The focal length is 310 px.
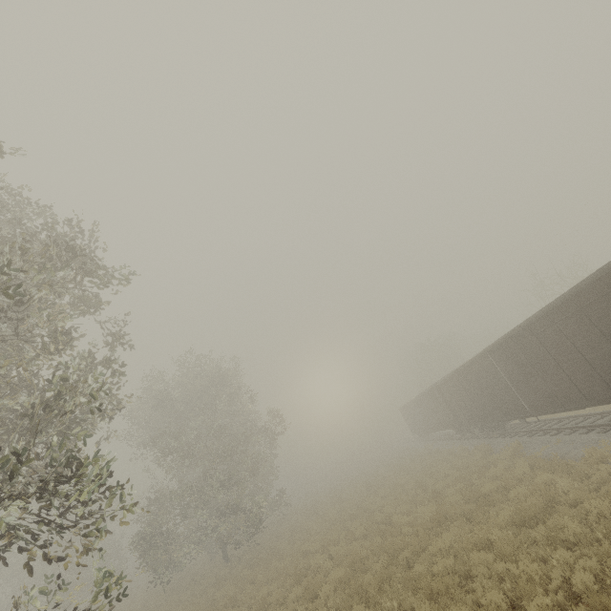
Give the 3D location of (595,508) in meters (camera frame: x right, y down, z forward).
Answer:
(7.30, 5.11, 7.70)

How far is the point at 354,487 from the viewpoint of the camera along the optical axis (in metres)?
30.0

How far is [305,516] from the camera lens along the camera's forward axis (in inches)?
1032

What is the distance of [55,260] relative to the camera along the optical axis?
10273 mm

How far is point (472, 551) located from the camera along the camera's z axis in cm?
850

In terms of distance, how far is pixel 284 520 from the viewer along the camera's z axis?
96.5 ft

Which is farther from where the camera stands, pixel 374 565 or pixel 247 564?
pixel 247 564

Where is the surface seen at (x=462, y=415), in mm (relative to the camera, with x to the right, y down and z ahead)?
(11679, 8200, 22719)

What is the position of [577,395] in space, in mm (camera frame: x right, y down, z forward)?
(10419, 3461, 11719)

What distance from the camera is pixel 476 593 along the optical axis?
23.6ft

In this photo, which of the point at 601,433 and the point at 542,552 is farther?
the point at 601,433

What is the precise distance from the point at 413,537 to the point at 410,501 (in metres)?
5.70

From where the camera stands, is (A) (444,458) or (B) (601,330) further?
(A) (444,458)

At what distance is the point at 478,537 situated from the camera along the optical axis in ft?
28.6

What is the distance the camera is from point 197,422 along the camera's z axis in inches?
890

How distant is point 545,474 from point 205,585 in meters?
20.4

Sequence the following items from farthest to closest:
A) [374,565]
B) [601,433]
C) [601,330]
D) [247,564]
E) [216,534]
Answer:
1. [216,534]
2. [247,564]
3. [601,433]
4. [374,565]
5. [601,330]

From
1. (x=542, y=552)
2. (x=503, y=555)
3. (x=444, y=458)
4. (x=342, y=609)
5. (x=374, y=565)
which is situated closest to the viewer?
(x=542, y=552)

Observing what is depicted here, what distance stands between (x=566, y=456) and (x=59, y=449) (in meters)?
16.7

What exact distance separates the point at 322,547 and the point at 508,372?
12.7 meters

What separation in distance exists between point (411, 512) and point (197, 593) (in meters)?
14.2

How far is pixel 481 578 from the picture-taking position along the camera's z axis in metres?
7.39
